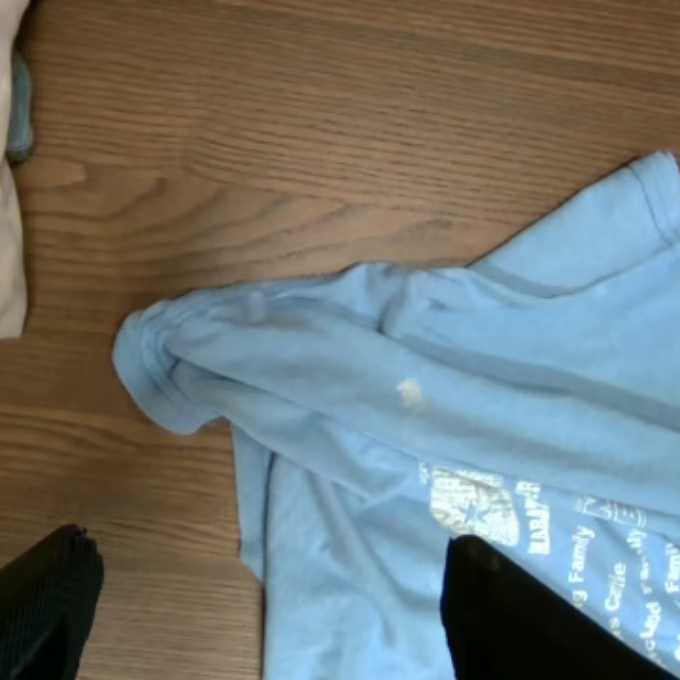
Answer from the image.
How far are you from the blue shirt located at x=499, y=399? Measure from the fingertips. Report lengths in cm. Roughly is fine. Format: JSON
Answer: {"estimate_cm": 26}
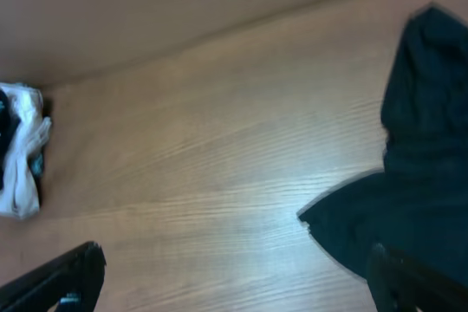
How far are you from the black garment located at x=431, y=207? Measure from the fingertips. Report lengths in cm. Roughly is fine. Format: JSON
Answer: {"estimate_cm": 45}
